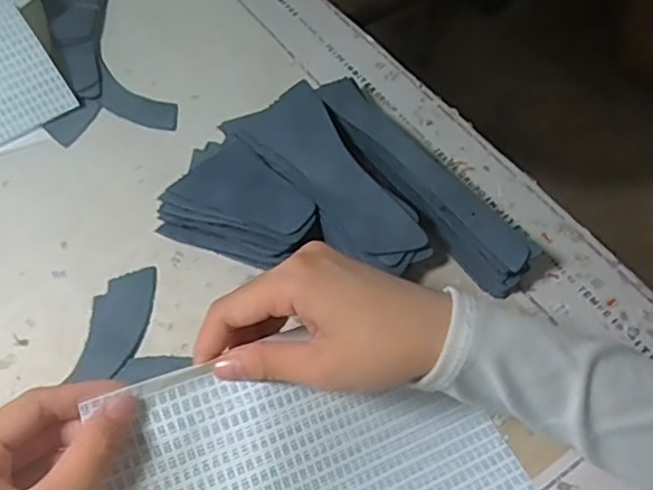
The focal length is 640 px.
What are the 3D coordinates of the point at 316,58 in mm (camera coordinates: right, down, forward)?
(-8, -155, 531)

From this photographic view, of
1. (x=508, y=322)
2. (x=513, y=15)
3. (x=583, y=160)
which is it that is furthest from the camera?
(x=513, y=15)

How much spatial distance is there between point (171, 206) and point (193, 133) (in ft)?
0.307

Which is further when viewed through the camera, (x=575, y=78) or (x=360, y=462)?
(x=575, y=78)

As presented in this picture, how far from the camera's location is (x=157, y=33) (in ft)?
1.819

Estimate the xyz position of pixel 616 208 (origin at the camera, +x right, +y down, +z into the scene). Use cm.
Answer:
(68.2, -8.6, 151.8)

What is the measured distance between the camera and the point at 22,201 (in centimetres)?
44.8

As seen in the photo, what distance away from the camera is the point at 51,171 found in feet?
1.526

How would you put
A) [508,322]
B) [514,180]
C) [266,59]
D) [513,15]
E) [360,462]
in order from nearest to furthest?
[508,322]
[360,462]
[514,180]
[266,59]
[513,15]

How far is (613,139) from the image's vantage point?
1.622m

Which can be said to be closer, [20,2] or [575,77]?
[20,2]

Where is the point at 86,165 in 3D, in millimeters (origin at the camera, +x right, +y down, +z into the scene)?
(-178, -59, 469)

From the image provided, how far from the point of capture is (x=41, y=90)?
0.489m

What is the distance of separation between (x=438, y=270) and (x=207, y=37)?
29.2cm

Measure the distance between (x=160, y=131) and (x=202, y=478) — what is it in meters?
0.287

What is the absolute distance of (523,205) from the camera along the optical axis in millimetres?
441

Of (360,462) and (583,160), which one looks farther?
(583,160)

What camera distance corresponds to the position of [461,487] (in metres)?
0.339

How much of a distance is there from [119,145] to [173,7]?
6.60 inches

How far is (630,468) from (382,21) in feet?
6.285

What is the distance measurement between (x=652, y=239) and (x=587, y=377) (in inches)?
51.55

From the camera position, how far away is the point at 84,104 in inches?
19.77

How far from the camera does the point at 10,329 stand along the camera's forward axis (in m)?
0.391
